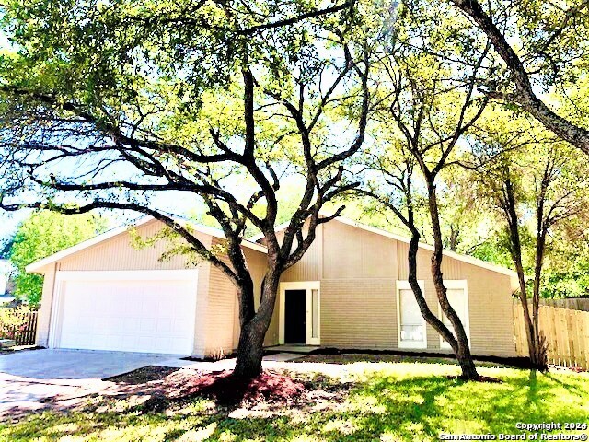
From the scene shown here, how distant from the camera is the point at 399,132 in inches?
446

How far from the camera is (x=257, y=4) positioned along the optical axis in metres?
6.41

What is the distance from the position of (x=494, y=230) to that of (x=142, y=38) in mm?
11476

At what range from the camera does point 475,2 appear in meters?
4.66

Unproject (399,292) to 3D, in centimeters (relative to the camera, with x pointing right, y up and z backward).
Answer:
(350, -237, -1473)

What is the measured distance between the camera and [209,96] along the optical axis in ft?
25.9

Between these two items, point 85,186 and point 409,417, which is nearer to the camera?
point 409,417

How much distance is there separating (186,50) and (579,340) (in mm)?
11976

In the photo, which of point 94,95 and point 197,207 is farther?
point 197,207

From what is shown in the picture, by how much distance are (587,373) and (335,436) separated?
27.3 ft

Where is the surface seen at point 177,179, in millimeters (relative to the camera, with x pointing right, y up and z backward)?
(-2132, 761, -8055)

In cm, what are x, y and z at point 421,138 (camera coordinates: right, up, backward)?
(312, 201, -1084)

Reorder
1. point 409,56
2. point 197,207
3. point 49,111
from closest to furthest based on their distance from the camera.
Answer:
point 49,111 → point 409,56 → point 197,207

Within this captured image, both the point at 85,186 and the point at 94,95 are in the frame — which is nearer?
the point at 94,95

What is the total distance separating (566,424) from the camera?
5848mm

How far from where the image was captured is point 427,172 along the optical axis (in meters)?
9.84

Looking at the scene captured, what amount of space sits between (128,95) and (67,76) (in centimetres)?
69

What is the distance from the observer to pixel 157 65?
5.54 m

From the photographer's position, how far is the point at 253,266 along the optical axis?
1511 centimetres

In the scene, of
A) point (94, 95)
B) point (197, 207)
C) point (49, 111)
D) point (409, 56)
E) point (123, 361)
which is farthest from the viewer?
point (197, 207)

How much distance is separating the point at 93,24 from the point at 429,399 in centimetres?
717

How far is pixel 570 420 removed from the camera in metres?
6.05

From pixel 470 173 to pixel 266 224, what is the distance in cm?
642
